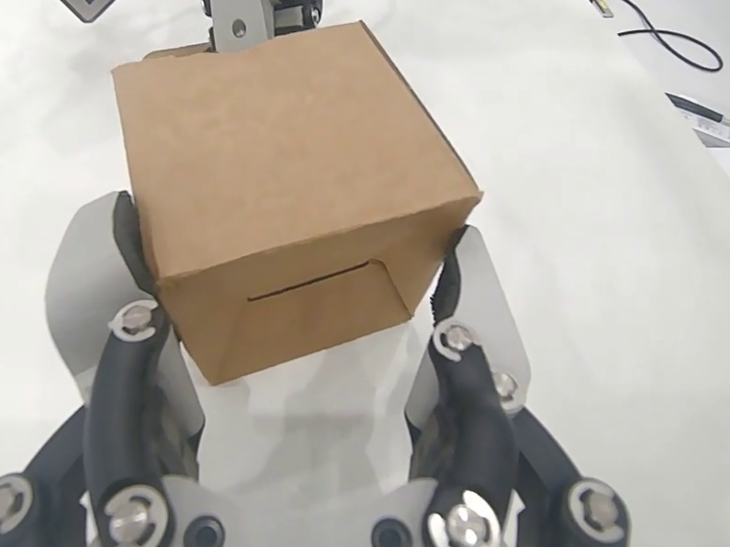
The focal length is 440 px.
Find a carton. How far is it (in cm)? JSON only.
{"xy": [273, 150], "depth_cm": 11.4}
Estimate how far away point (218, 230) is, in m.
0.100
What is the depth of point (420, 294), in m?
0.145
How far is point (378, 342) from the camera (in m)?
0.169
